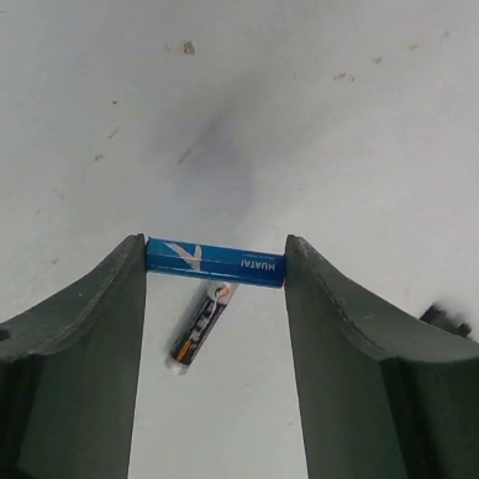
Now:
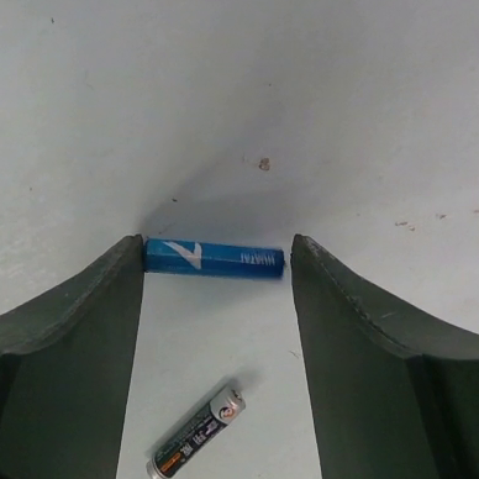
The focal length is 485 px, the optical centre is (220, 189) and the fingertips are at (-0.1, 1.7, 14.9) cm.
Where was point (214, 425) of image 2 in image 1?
[213, 306]
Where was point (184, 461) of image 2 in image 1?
[195, 346]
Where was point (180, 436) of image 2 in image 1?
[188, 326]
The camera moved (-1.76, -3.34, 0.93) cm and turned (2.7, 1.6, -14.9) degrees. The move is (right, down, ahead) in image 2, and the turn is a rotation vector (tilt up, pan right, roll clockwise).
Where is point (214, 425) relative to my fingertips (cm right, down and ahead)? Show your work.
In image 1: (213, 306)
Lens distortion: small
With the camera's turn undone = (213, 306) rotated by (-2.7, -1.6, 14.9) degrees = (166, 323)
Parallax in y = 323 - 425 = -102 px
Pixels from centre = 323 - 189 = 134 px
Depth = (focal length * move down - pixels from centre * move ahead) / parallax = (485 * (-3.34) - 134 * 0.93) / (-102) = (-1619.9 - 124.62) / (-102) = -1744.52 / (-102) = 17.1 cm
Right of the camera = (x - centre x) * depth / focal length = (214 - 220) * 17.1 / 485 = -0.2 cm
Down from the camera = (y - centre y) * depth / focal length = (425 - 189) * 17.1 / 485 = 8.3 cm
Offset = (right, down, depth) - fingertips = (-0.2, 8.3, 17.1) - (-0.1, 1.7, 14.9) = (-0.1, 6.6, 2.2) cm
Is that point where the fingertips would close? no
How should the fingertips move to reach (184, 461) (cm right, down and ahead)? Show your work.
In image 1: (195, 346)
Lens distortion: small
With the camera's turn undone = (195, 346) rotated by (-2.7, -1.6, 14.9) degrees = (138, 358)
Parallax in y = 358 - 461 = -103 px
Pixels from centre = 358 - 189 = 169 px
Depth = (focal length * move down - pixels from centre * move ahead) / parallax = (485 * (-3.34) - 169 * 0.93) / (-103) = (-1619.9 - 157.17) / (-103) = -1777.07 / (-103) = 17.3 cm
Right of the camera = (x - centre x) * depth / focal length = (184 - 220) * 17.3 / 485 = -1.3 cm
Down from the camera = (y - centre y) * depth / focal length = (461 - 189) * 17.3 / 485 = 9.7 cm
Offset = (right, down, depth) - fingertips = (-1.3, 9.7, 17.3) - (-0.1, 1.7, 14.9) = (-1.2, 8.0, 2.4) cm
Is that point where the fingertips would close? no
